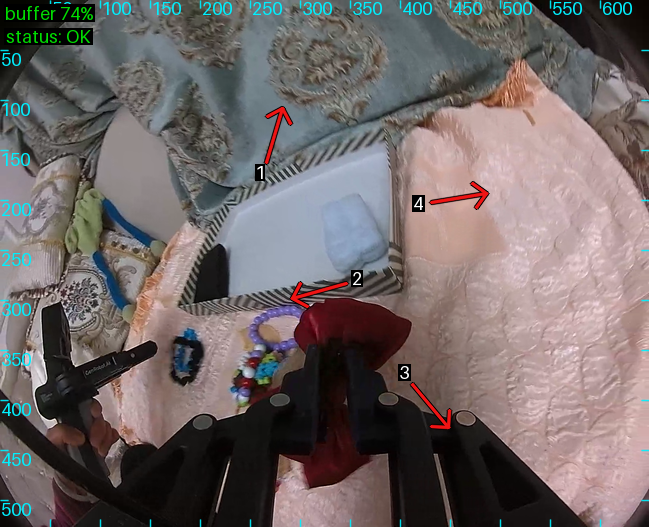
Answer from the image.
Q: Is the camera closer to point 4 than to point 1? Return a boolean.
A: true
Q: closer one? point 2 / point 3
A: point 3
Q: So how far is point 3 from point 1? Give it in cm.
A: Straight line: 48.0 centimetres.
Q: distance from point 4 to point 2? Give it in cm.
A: My estimate is 21.4 centimetres.
